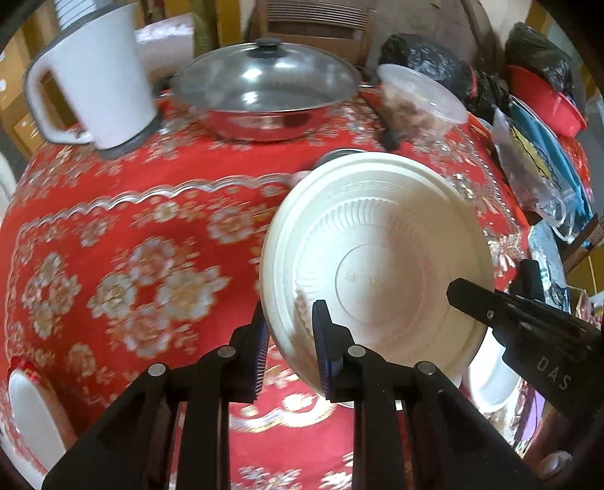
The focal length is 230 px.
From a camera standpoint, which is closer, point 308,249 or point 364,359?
point 364,359

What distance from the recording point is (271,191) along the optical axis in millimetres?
265

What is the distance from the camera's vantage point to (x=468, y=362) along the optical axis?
94 mm

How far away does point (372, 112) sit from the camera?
35.4 centimetres

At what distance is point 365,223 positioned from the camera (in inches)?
5.96

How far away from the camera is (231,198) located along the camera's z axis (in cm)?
25.8

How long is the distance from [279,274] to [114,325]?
21.5cm

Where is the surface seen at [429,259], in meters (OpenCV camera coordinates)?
(0.100, 0.009, 0.147)

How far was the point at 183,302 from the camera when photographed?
0.682 ft

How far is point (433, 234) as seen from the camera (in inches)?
5.66

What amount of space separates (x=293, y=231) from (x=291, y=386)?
0.15m

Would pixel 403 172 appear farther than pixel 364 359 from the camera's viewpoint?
Yes

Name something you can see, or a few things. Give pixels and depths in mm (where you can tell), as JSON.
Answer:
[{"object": "white plate", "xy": [378, 260], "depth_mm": 152}, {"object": "bag", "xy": [529, 151]}]

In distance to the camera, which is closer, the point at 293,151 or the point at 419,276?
the point at 419,276

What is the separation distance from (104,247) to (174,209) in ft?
0.36

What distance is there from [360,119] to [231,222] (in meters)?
0.28

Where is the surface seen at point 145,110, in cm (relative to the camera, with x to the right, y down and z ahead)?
(-22.7, -21.4, 26.3)

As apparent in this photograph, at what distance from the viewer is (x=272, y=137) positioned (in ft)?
0.89
